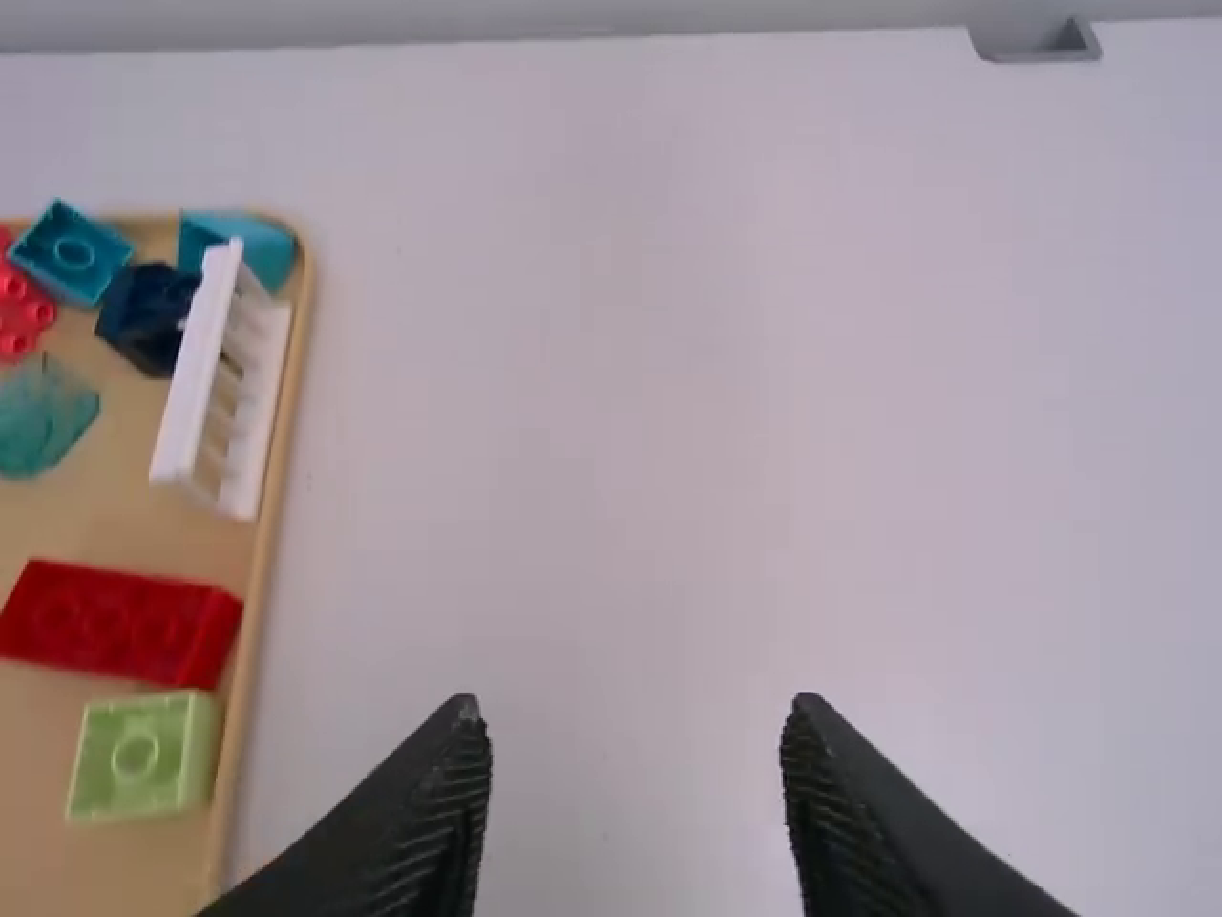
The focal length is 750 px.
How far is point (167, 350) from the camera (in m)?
0.28
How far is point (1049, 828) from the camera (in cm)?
22.9
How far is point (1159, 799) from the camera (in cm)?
23.3
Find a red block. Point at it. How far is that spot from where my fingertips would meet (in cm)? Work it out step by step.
Where the fingertips would meet: pixel (631, 736), depth ≈ 9.5 cm
Red block: pixel (86, 619), depth ≈ 23.1 cm
Forward = object depth − fingertip depth = 23.1 − 9.5 = 13.6 cm
Right of the fingertips ≈ -17.0 cm
Down from the fingertips ≈ 1.4 cm
Distance = √(forward² + right² + down²) = √(13.6² + (-17.0)² + 1.4²) = 21.8 cm
